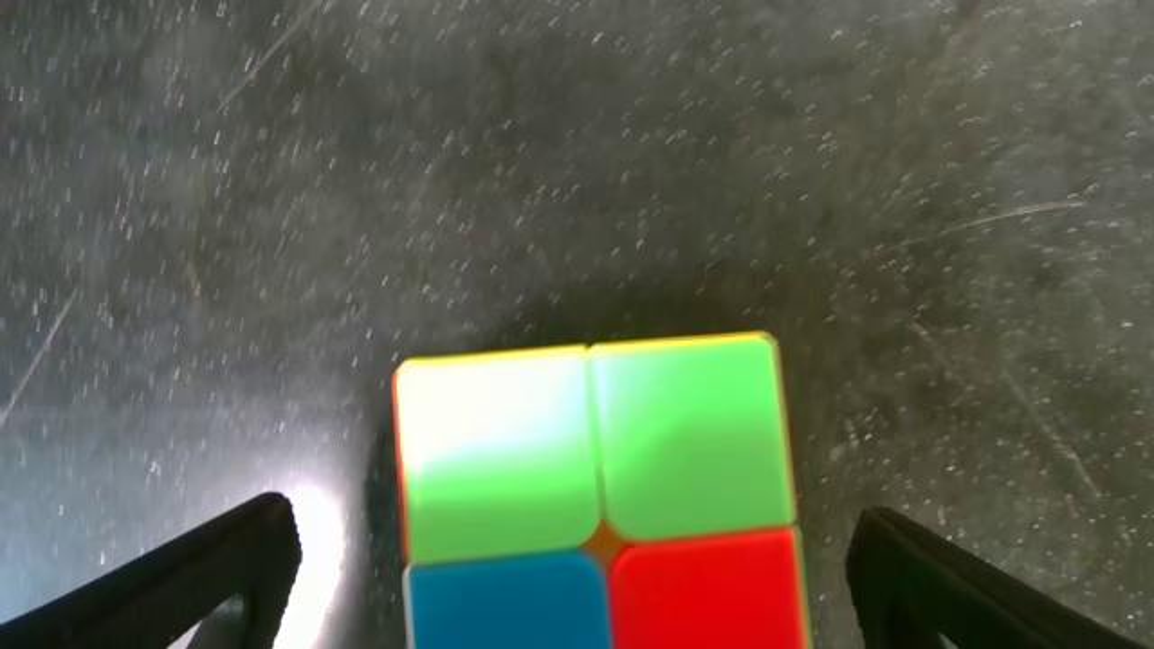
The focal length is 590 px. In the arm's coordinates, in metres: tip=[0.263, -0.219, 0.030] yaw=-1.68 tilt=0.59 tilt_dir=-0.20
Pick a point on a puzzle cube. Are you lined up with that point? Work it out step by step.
Puzzle cube: pixel (599, 449)
Going straight down, the gripper lands at: (575, 511)
Offset right in the picture ≈ 0.002 m
Offset up in the picture ≈ 0.013 m
Picture right, in the arm's axes = (cos(yaw), sin(yaw)) = (cos(-1.68), sin(-1.68)) = (-0.109, -0.994)
Picture up, in the arm's axes = (-sin(yaw), cos(yaw)) = (0.994, -0.109)
Move = offset right × picture right + offset up × picture up = 0.002 × (-0.109, -0.994) + 0.013 × (0.994, -0.109) = (0.013, -0.003) m
Target = tip + move = (0.263, -0.219) + (0.013, -0.003) = (0.276, -0.222) m
Distance to move = √(0.013² + (-0.003)²) = 0.013 m
Lined up (within 0.02 m)? 0.013 < 0.02, so yes
